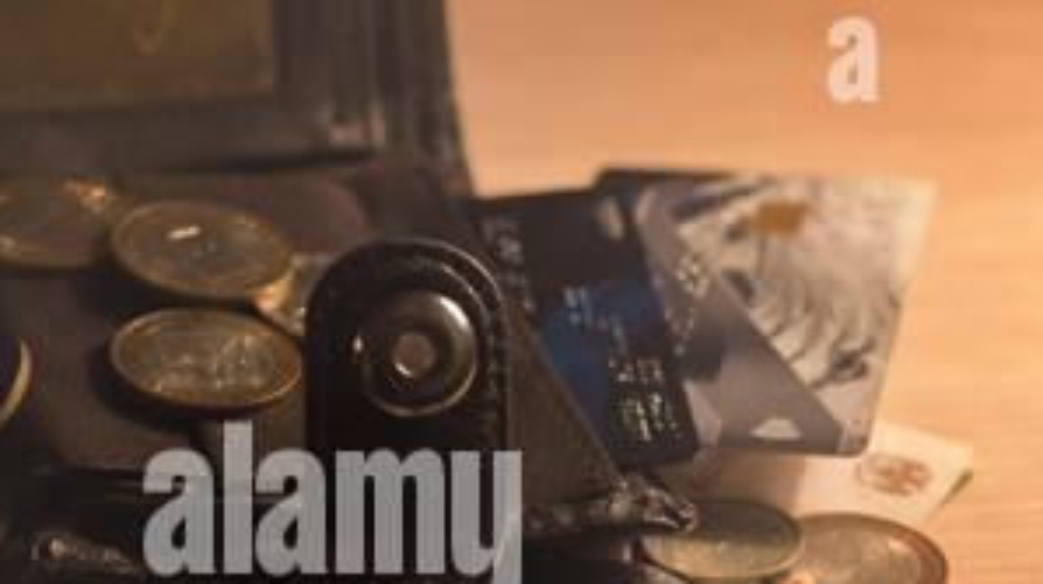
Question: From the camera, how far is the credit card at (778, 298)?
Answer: 51.1 centimetres

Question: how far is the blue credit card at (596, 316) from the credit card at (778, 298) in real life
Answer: 3.8 centimetres

